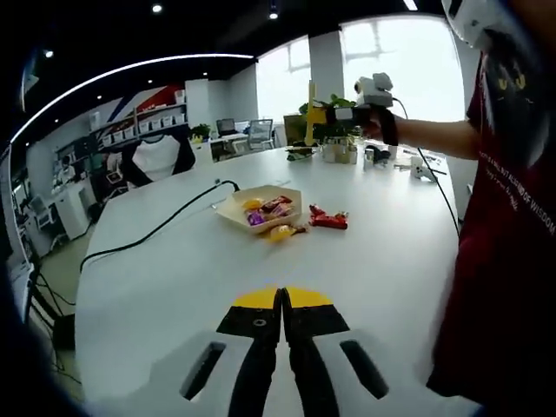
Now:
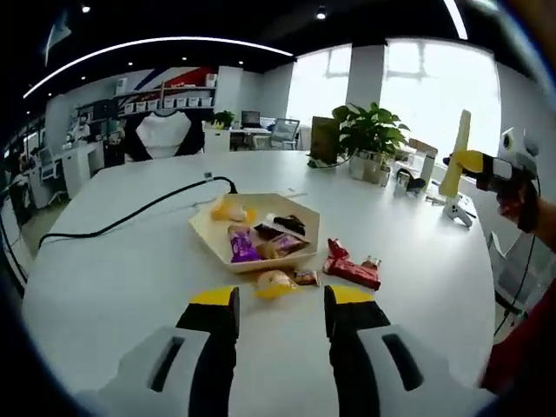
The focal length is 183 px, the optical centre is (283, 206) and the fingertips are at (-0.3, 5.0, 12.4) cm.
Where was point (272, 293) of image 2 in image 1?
[279, 236]
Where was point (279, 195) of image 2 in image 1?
[271, 185]
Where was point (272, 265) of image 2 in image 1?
[276, 223]
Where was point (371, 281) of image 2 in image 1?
[340, 223]
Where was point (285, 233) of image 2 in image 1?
[279, 205]
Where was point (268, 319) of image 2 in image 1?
[280, 253]
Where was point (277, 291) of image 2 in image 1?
[282, 235]
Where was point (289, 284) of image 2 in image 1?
[289, 231]
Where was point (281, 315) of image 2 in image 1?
[288, 250]
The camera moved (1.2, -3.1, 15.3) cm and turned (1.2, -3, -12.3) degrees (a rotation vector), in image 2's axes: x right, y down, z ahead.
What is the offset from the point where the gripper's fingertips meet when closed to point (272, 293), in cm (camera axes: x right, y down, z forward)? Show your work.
Same point in image 1: (279, 236)
Lens distortion: too large to triangulate
Estimated depth ≈ 17.7 cm
Right of the camera ≈ -1.2 cm
Down from the camera ≈ 9.1 cm
From the fingertips = (right, down, depth) − fingertips = (-1.2, 9.1, 17.7) − (-0.3, 5.0, 12.4) = (-0.9, 4.1, 5.3) cm
Between the fingers? no
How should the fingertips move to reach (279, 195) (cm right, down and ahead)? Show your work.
Same point in image 1: (271, 185)
Lens distortion: small
With the camera's turn undone = (271, 185) rotated by (-1.2, 3, 12.3) degrees = (285, 188)
Parallax in y = 188 − 195 = -7 px, too small to triangulate
Estimated depth ≈ 37.9 cm
Right of the camera = (x − centre x) × depth / focal length = (279 − 283) × 37.9 / 183 = -0.8 cm
Down from the camera = (y − centre y) × depth / focal length = (195 − 206) × 37.9 / 183 = -2.3 cm
From the fingertips = (right, down, depth) − fingertips = (-0.8, -2.3, 37.9) − (-0.3, 5.0, 12.4) = (-0.5, -7.3, 25.5) cm
Between the fingers? no
